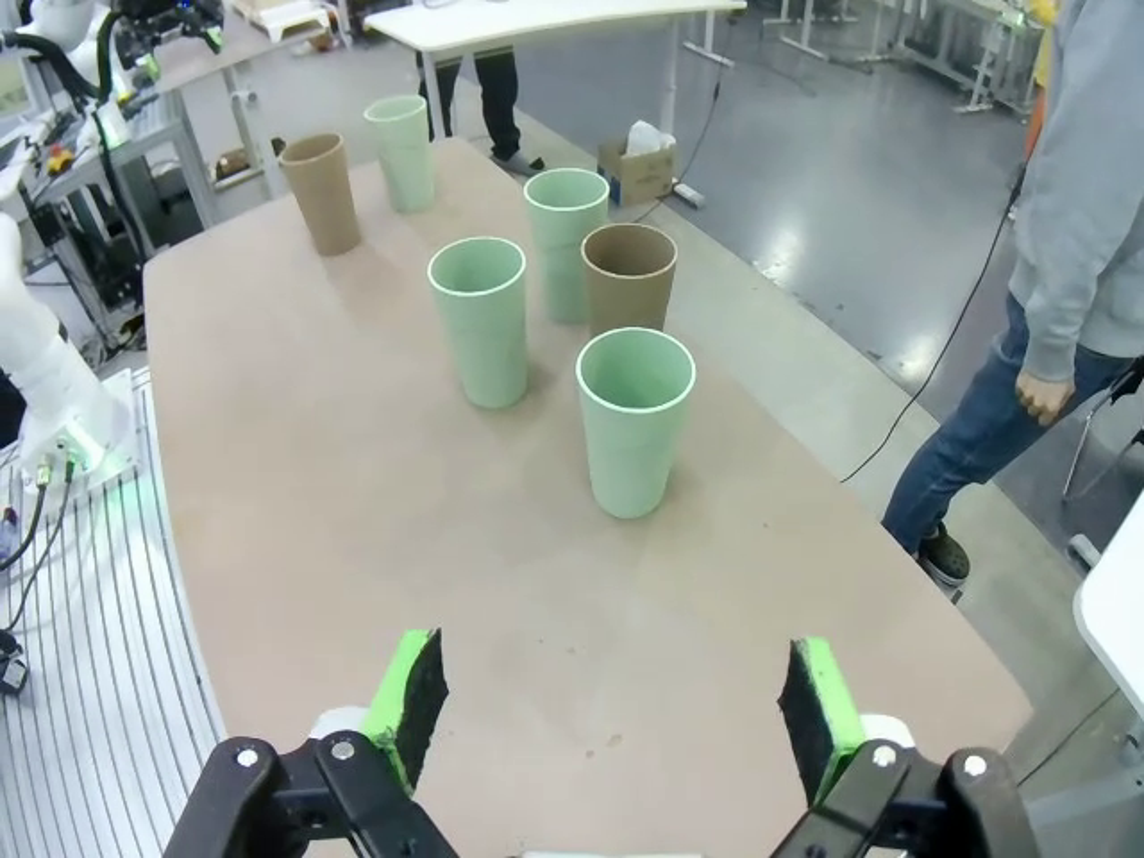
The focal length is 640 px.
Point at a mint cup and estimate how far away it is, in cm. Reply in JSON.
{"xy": [633, 370], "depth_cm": 51.5}
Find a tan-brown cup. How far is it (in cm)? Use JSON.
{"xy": [315, 168], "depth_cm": 72.1}
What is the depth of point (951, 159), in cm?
291.3
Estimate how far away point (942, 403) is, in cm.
181.3
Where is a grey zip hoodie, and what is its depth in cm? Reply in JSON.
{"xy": [1078, 276], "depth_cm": 63.8}
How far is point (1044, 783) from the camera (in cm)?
109.9
